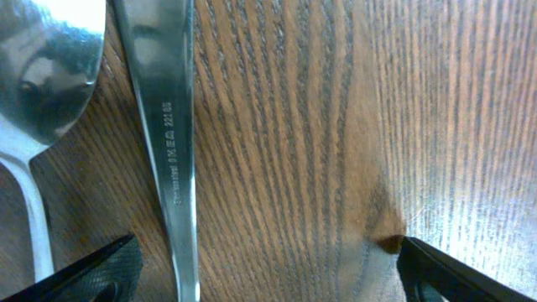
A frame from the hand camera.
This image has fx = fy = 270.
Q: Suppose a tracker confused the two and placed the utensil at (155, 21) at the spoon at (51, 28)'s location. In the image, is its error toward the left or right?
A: left
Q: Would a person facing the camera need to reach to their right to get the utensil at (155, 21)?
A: yes
